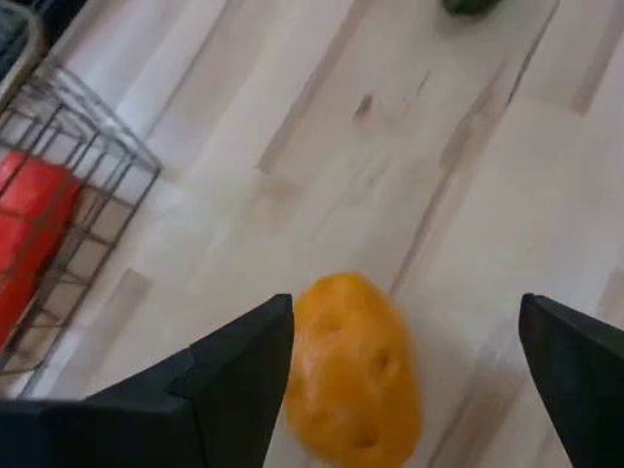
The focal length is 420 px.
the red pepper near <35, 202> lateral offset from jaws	left: 22.2 cm
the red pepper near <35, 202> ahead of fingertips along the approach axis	15.7 cm
